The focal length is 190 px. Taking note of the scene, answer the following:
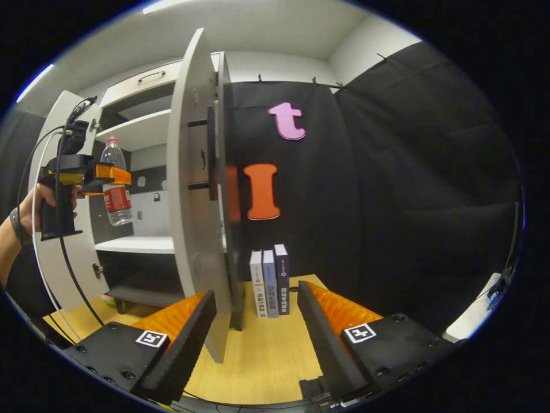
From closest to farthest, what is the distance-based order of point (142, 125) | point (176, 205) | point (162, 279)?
point (176, 205)
point (142, 125)
point (162, 279)

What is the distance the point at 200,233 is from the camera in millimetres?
252

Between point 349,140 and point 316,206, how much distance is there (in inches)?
19.77

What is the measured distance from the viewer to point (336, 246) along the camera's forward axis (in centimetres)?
94.0

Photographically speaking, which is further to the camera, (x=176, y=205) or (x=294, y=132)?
(x=294, y=132)

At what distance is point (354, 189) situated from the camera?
0.944 m

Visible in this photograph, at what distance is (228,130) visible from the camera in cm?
51.8

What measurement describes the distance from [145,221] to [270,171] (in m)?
0.660

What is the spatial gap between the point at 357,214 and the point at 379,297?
553 mm

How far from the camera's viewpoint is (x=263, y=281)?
56.0 centimetres

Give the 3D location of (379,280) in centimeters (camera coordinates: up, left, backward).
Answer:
(-43.9, -58.5, -80.1)

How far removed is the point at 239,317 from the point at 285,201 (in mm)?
636

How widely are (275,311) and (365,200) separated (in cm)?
75.6

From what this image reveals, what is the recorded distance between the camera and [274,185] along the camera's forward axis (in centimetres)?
90.7

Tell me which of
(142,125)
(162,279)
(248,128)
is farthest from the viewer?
(248,128)

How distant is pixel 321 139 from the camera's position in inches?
37.14

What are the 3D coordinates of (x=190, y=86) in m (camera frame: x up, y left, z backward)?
(0.218, 0.123, -0.205)

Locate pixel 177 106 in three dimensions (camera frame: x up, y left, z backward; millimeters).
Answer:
(152, 122, -180)

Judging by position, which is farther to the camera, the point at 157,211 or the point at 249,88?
the point at 249,88

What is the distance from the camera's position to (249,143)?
894 millimetres

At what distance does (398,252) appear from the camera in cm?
72.7

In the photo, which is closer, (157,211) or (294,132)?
(157,211)

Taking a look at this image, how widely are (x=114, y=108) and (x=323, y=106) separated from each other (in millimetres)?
1124
